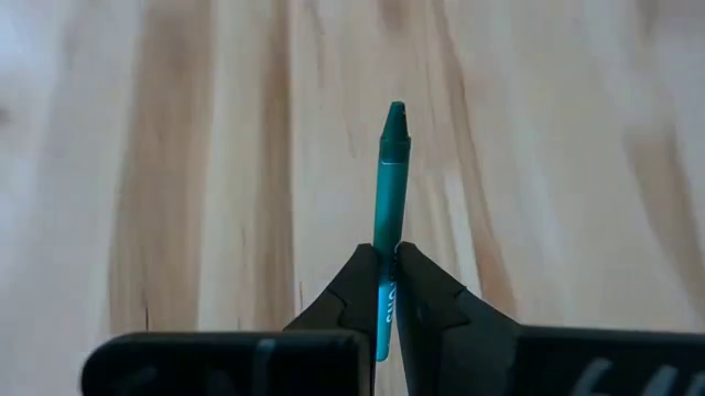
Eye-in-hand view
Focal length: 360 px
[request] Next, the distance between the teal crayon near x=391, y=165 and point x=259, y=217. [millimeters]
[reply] 106 mm
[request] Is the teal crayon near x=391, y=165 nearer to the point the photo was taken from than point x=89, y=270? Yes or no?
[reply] yes
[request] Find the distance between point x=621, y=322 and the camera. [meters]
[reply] 0.168 m
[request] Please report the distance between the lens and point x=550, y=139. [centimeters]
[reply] 19.4 cm
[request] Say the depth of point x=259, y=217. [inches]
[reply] 7.0 in
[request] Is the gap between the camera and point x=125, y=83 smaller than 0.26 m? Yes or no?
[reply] yes
